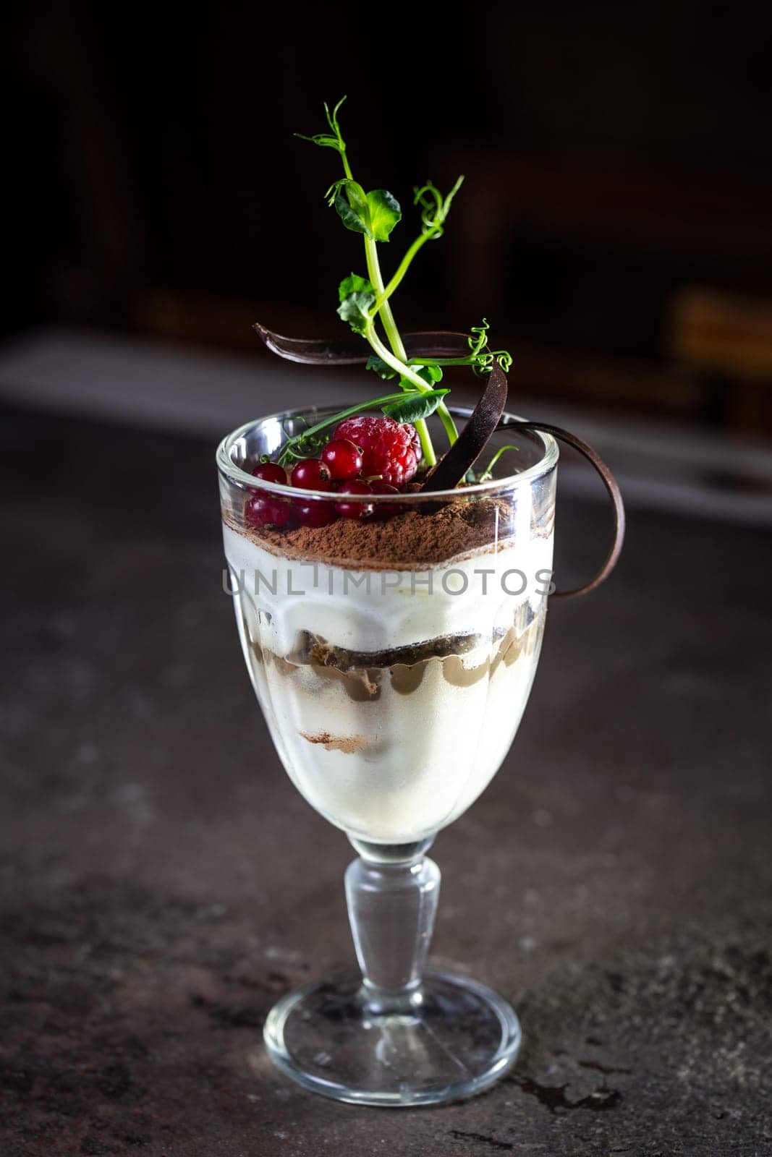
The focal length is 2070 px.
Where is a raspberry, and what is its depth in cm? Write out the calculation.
Location: (383, 447)
Endpoints: (343, 420), (417, 468)
Span in pixels = √((417 - 343)² + (468 - 420)²) = 88 px
Real span ≈ 2.1 cm
Distance from the camera = focal length · real span / span in pixels = 2070 · 2.1 / 88 = 49.4 cm
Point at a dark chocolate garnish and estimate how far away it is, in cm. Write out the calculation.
Location: (474, 426)
Endpoints: (258, 322), (623, 523)
Span in pixels = √((623 - 258)² + (523 - 322)²) = 417 px
Real span ≈ 10.2 cm
Distance from the camera = focal length · real span / span in pixels = 2070 · 10.2 / 417 = 50.6 cm
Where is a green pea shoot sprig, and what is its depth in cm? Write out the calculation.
Location: (378, 304)
Endpoints: (343, 100), (426, 464)
Span in pixels = √((426 - 343)² + (464 - 100)²) = 373 px
Real span ≈ 8.8 cm
Distance from the camera = focal length · real span / span in pixels = 2070 · 8.8 / 373 = 48.8 cm
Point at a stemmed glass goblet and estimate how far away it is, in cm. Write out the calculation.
Location: (391, 732)
Endpoints: (322, 413), (397, 1102)
Span in pixels = √((397 - 322)² + (1102 - 413)²) = 693 px
Real span ≈ 17.0 cm
Distance from the camera = focal length · real span / span in pixels = 2070 · 17.0 / 693 = 50.8 cm
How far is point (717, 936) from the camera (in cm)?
58.3
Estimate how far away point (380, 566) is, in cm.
47.8
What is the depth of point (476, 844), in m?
0.64
